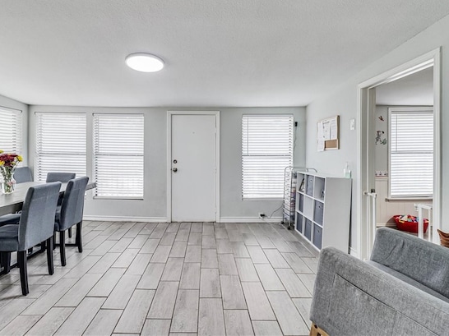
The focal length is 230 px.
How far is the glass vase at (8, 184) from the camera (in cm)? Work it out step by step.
Edge pixels: (12, 176), (12, 192)
Real size ≈ 18.1 cm
Size in the image = 192 − 176 = 16 px
Distance from the camera = focal length × real size ÷ size in the image = 230 × 18.1 ÷ 16 = 260.2 cm
